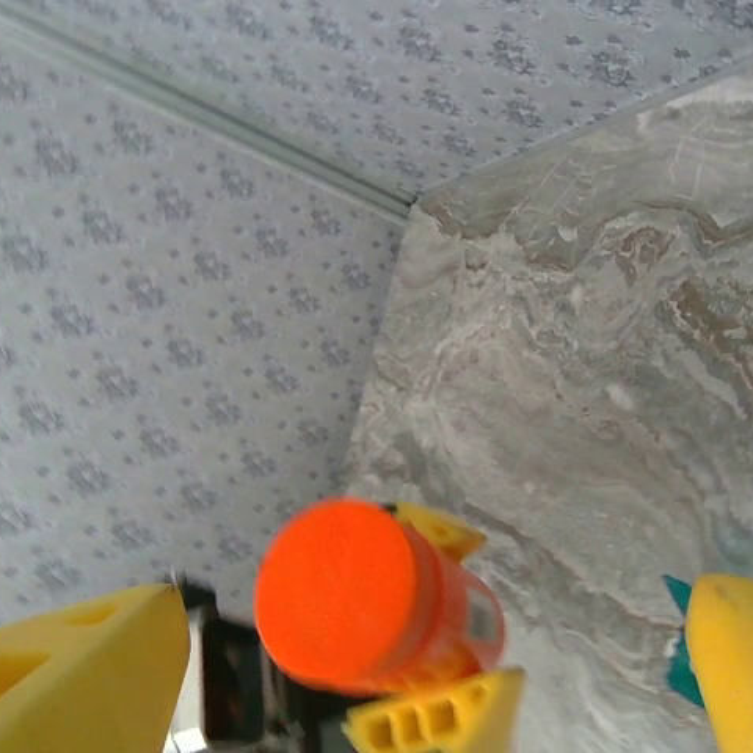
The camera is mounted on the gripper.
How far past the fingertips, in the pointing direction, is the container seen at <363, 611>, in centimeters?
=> 5.2 centimeters.
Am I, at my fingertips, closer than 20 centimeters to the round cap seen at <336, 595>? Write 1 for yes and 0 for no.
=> 1
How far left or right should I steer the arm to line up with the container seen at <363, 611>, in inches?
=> 0.7 inches to the left.
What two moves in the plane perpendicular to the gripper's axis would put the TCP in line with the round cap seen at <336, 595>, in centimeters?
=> 2.7 centimeters to the left / 5.4 centimeters down.
